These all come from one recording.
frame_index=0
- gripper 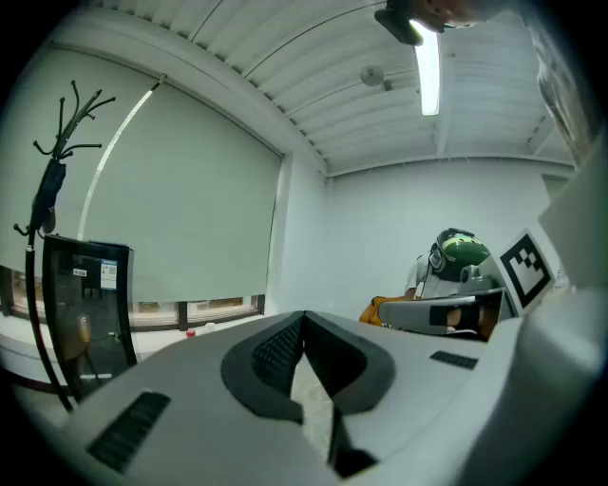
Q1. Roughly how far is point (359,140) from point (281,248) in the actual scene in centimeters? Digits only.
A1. 198

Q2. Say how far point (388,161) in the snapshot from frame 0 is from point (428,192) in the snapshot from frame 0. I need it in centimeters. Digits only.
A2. 82

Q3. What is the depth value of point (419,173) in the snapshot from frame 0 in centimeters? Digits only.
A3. 182

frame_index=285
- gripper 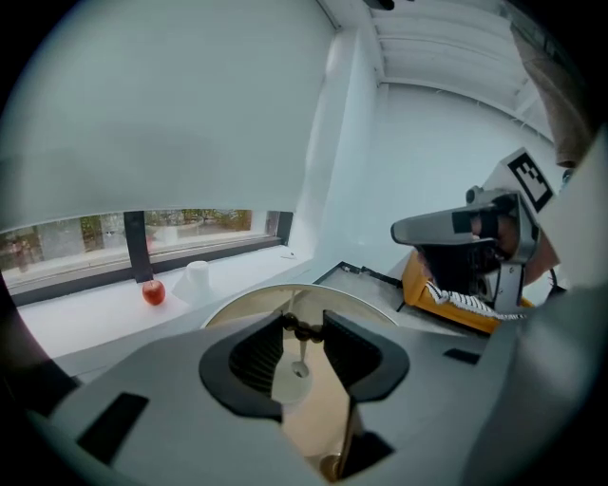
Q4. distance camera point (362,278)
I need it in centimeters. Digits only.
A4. 173

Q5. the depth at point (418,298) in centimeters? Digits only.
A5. 102

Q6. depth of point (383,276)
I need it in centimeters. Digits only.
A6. 176

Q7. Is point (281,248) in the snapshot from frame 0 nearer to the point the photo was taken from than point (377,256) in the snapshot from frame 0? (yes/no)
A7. yes

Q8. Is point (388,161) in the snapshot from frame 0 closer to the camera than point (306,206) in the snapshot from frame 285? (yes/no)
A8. no

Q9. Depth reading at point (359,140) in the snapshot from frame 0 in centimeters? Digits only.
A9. 183

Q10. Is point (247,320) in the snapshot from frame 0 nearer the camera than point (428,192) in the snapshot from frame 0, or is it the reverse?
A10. point (247,320) in the snapshot from frame 0

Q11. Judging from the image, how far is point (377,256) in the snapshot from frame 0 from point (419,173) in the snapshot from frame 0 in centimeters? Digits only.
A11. 154

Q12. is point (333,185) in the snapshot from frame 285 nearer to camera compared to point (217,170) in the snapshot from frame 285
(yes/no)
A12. no

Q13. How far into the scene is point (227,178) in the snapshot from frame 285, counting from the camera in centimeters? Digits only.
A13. 53

